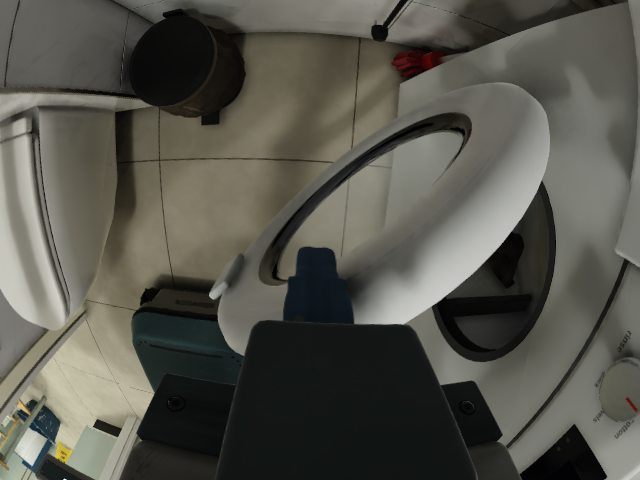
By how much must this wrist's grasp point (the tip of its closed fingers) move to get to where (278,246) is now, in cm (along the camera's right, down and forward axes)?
(-5.7, -0.2, 23.1)

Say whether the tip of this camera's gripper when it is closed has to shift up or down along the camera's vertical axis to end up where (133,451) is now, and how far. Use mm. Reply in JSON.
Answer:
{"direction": "down", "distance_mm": 29}

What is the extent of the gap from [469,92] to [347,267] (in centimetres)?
28.3

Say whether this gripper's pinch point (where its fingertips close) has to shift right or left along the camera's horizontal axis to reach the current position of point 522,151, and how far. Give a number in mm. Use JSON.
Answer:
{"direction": "right", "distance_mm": 119}

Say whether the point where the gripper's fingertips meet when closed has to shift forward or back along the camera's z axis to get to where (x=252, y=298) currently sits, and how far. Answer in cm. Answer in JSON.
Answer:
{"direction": "forward", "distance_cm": 8.1}

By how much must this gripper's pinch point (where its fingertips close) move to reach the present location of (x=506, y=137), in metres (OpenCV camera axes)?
(0.118, -0.075, -0.031)

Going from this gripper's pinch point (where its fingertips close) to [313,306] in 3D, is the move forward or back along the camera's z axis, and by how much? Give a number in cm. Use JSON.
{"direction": "back", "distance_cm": 6.0}

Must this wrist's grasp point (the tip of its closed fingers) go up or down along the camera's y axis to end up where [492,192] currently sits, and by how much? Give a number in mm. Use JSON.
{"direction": "up", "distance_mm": 36}

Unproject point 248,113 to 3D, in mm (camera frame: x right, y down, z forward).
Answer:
(-203, -360, 719)

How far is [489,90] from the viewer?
0.231 metres

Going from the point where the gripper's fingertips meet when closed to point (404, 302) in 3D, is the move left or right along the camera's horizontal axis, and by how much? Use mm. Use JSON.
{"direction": "right", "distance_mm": 43}

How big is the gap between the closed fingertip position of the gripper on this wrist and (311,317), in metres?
0.069

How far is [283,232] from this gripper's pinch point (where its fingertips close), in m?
0.266

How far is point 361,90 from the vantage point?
2.311 ft

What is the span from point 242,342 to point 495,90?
0.333 m

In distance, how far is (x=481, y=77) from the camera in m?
0.309

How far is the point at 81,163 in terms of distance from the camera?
0.453m

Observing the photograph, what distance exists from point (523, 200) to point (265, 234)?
38.7 cm

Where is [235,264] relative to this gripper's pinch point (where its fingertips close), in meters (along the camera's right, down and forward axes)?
(-0.114, 0.022, 0.204)

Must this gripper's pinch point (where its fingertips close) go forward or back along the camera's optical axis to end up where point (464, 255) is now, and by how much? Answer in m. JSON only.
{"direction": "back", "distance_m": 0.048}
